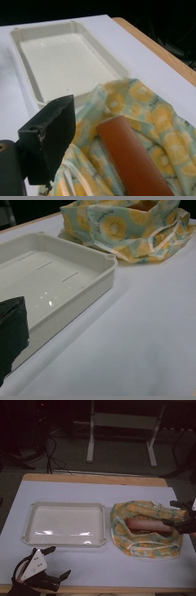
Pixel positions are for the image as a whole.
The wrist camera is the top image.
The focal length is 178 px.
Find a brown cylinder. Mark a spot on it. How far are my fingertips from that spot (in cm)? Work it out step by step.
Where the fingertips would meet: pixel (136, 108), depth ≈ 11.2 cm
Brown cylinder: pixel (132, 159), depth ≈ 23.8 cm
Forward = object depth - fingertip depth = 23.8 - 11.2 = 12.6 cm
Right of the fingertips ≈ 0.4 cm
Down from the fingertips ≈ 7.6 cm
Distance = √(forward² + right² + down²) = √(12.6² + 0.4² + 7.6²) = 14.7 cm
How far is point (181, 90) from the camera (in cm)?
44.1
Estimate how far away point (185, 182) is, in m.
0.228
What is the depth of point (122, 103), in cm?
33.9
